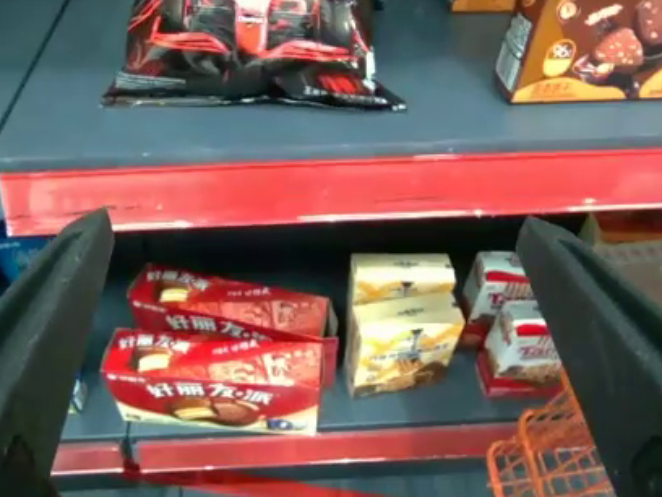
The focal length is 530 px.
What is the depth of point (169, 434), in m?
0.627
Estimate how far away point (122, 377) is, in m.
0.564
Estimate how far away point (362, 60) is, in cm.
32.8
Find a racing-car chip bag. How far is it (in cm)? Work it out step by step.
Location: (249, 21)
Endpoints: (128, 28), (370, 32)
Size in pixels = √((370 − 128)² + (32 − 28)²) = 242 px
Physical size ≈ 15.7 cm
Distance from the camera = focal length × physical size / size in pixels = 530 × 15.7 / 242 = 34.4 cm
